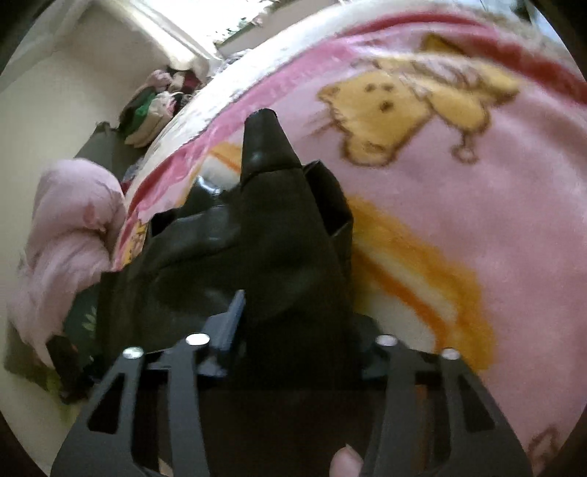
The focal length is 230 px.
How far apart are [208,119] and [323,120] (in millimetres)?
512

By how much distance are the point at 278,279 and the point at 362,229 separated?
0.065m

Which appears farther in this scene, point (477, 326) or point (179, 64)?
point (179, 64)

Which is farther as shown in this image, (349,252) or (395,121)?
(395,121)

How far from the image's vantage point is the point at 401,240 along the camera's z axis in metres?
0.113

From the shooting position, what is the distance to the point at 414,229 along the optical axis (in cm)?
11.0

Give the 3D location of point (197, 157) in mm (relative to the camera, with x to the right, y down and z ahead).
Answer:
(-188, -164, 398)

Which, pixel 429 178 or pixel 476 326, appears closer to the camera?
pixel 476 326

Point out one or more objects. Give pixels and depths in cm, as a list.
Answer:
- blanket [458, 239]: 9.2 cm

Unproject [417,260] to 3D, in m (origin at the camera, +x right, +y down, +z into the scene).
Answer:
(0.065, 0.010, 0.104)

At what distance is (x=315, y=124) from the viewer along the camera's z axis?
20.2cm

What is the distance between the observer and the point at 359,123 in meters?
0.167

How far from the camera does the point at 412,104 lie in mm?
140

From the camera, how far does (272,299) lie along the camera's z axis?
9.0cm

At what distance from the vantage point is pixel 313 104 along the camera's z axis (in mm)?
222

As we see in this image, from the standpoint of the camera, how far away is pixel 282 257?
95 mm

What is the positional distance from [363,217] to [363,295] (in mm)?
48

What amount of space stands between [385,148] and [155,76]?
224.6cm
